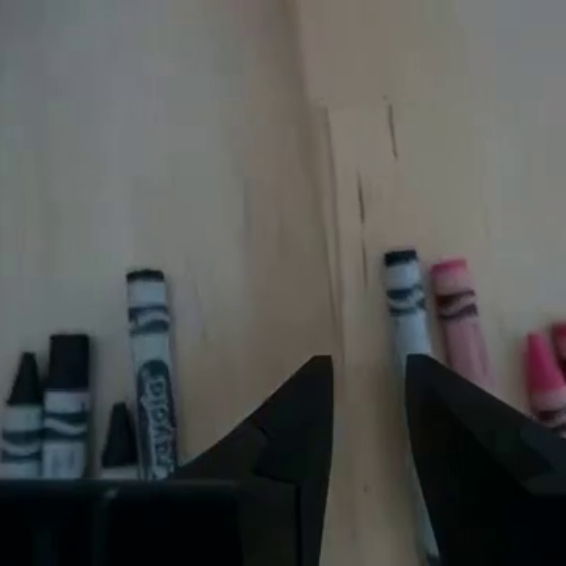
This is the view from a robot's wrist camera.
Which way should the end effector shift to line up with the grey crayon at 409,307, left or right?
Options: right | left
right
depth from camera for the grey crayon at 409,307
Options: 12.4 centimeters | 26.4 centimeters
12.4 centimeters
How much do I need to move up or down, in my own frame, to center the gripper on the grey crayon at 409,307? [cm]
0.7 centimeters up
